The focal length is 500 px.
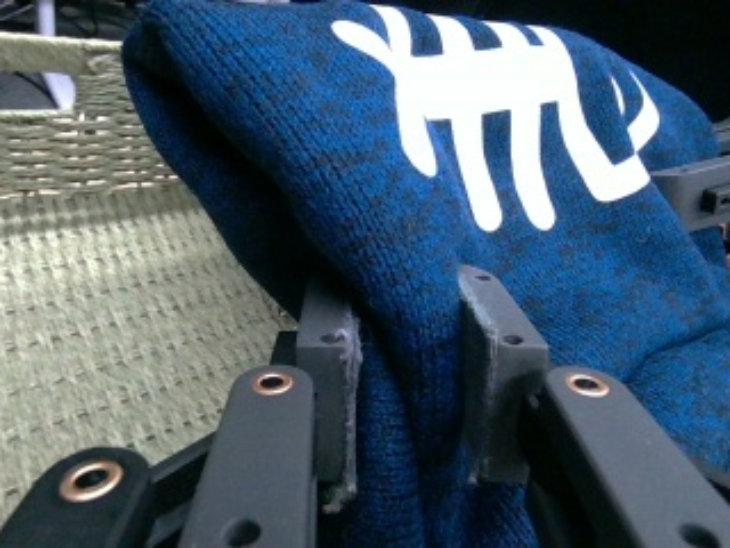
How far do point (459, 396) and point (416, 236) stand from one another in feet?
0.097

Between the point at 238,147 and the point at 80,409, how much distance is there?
0.235 m

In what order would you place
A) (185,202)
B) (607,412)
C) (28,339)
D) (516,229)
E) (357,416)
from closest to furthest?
(607,412)
(357,416)
(516,229)
(28,339)
(185,202)

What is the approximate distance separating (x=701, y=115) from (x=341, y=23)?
177 millimetres

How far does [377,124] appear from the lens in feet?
0.303

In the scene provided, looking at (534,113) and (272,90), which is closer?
(272,90)

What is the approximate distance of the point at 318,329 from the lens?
7.9 cm

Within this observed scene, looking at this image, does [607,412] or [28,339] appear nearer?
[607,412]

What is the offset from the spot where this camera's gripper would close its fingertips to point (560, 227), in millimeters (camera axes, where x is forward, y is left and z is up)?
(30, -49, 21)

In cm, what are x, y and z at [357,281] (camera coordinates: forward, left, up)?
(8.6, 0.1, -0.1)

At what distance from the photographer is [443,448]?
89 millimetres

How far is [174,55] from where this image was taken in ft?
0.270

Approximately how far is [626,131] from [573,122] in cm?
2.3

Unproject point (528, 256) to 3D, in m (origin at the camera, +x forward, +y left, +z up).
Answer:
(0.133, -0.043, 0.005)

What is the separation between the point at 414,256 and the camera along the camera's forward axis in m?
0.087

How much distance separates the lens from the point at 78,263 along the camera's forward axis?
0.315 meters

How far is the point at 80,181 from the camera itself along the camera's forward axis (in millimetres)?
345

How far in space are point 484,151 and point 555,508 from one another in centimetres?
9.0

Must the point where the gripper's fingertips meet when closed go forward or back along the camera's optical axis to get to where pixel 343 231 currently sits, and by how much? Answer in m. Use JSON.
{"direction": "back", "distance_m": 0.030}

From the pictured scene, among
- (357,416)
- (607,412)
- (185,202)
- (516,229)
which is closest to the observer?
(607,412)

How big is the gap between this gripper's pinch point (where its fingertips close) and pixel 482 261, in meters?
0.023

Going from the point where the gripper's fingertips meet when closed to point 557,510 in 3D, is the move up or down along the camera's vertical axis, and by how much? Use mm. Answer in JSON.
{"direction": "down", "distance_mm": 25}

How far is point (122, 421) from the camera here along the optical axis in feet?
0.860

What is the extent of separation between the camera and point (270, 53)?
0.085 meters

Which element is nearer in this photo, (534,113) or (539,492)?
(539,492)

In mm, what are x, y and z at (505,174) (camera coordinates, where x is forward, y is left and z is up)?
(135, -38, 27)

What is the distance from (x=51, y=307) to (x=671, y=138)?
1.077ft
